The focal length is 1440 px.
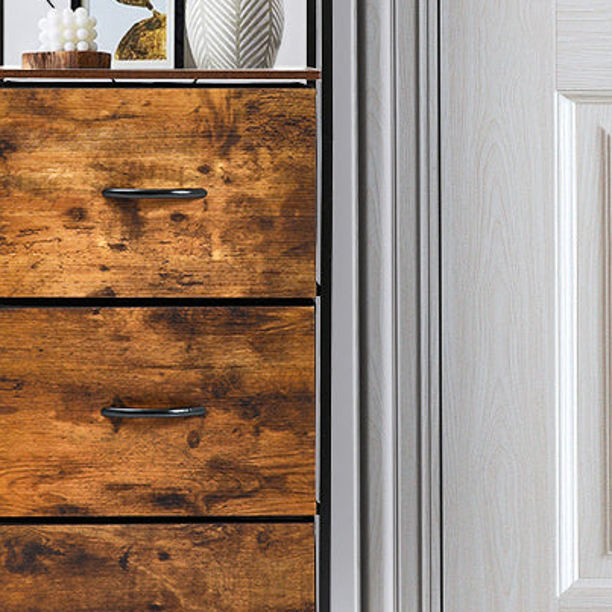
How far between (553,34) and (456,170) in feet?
0.79

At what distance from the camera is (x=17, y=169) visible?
5.68 feet

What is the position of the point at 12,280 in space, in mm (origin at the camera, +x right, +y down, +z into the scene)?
(-359, -31, 1742)

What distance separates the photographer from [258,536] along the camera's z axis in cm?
179

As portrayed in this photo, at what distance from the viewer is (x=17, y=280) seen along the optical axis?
5.72 feet

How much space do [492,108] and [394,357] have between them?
1.27 feet

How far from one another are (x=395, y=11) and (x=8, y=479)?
2.81 ft

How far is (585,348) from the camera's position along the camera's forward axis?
6.96 feet

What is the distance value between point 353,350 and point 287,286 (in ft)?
1.15

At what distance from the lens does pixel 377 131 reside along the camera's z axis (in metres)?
2.07

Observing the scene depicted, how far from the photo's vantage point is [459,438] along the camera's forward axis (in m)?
2.12

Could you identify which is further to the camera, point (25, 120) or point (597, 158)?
point (597, 158)

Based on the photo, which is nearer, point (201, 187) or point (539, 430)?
point (201, 187)

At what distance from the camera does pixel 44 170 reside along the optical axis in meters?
1.73

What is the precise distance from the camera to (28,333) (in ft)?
5.73

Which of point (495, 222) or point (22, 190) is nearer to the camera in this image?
point (22, 190)

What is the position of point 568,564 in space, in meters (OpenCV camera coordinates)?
(0.37, 0.37, 2.15)

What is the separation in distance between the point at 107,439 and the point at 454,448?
58cm

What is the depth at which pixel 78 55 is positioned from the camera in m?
1.76

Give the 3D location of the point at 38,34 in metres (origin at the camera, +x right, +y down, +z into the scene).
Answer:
(-0.37, -0.38, 1.98)

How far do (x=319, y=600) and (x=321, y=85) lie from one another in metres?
0.64
